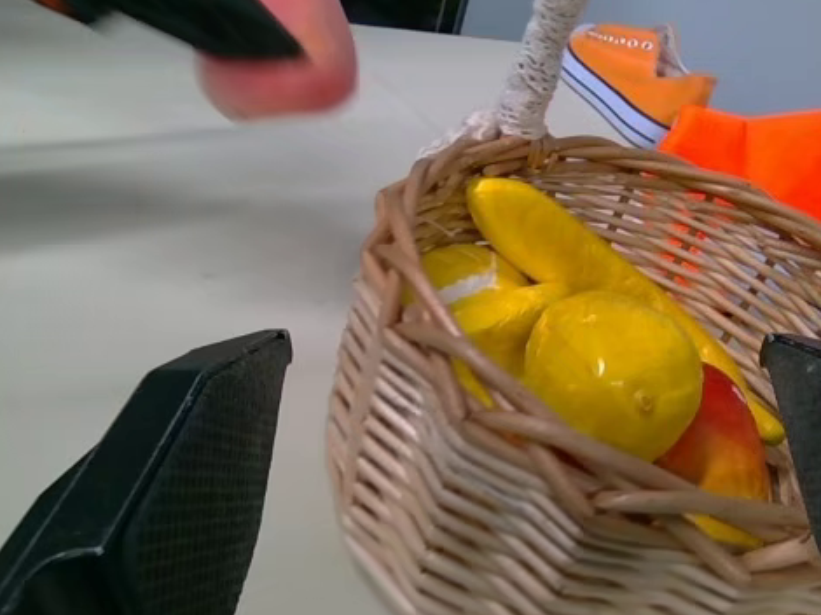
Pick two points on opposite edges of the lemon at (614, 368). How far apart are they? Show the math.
True span ≈ 5.3 cm
Edges: (533, 328), (696, 409)
Span in pixels = sqrt((696 - 533)^2 + (409 - 328)^2) = 182 px
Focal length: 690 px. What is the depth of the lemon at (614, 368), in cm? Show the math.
Distance from the camera = focal length * true span / span in pixels = 690 * 5.3 / 182 = 20.1 cm
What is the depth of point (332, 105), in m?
0.273
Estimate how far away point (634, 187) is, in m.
0.292
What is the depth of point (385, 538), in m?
0.202
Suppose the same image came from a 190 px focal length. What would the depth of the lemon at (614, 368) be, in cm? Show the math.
Distance from the camera = focal length * true span / span in pixels = 190 * 5.3 / 182 = 5.5 cm
